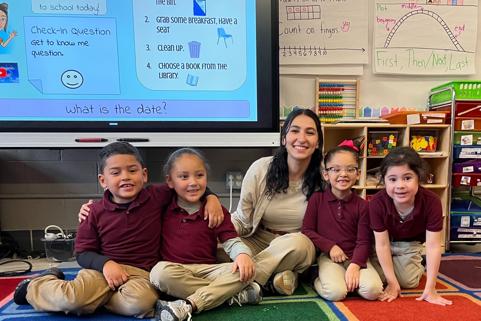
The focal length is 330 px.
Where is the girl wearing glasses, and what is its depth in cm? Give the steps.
Location: (342, 230)
Endpoints: (336, 148), (345, 295)
Size in pixels = √((345 − 336)² + (295 − 148)²) = 147 px
Real size ≈ 62.0 cm
Distance from the camera = focal length × real size ÷ size in pixels = 330 × 62.0 ÷ 147 = 139.2 cm
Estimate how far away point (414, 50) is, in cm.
223.3
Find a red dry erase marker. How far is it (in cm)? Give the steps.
Location: (91, 140)
Endpoints: (75, 140), (108, 139)
Size in pixels = √((108 − 75)² + (140 − 139)²) = 33 px
Real size ≈ 17.8 cm
Distance from the camera = focal length × real size ÷ size in pixels = 330 × 17.8 ÷ 33 = 178.0 cm
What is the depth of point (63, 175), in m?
2.089
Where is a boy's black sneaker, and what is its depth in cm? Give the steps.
Location: (25, 283)
Endpoints: (13, 298), (58, 269)
Size in pixels = √((58 − 13)² + (298 − 269)²) = 54 px
Real size ≈ 20.9 cm
Distance from the camera = focal length × real size ÷ size in pixels = 330 × 20.9 ÷ 54 = 127.7 cm
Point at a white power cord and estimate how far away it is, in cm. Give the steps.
Location: (231, 184)
Endpoints: (229, 212), (231, 174)
Size in pixels = √((231 − 229)² + (212 − 174)²) = 38 px
Real size ≈ 24.6 cm
Distance from the camera = focal length × real size ÷ size in pixels = 330 × 24.6 ÷ 38 = 213.6 cm
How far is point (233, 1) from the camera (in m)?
1.841
